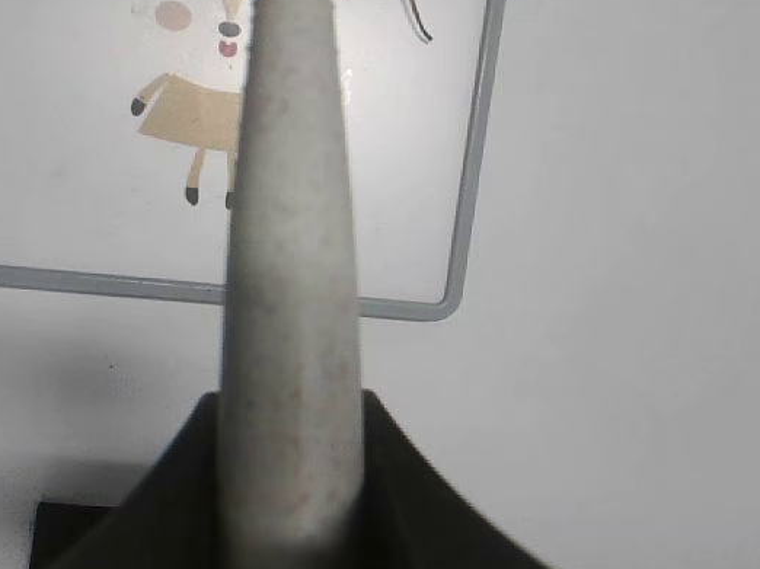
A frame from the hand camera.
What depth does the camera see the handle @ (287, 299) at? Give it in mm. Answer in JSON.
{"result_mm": 91}
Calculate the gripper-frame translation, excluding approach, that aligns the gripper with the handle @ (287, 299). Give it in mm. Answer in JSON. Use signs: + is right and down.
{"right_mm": -1, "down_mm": -36}
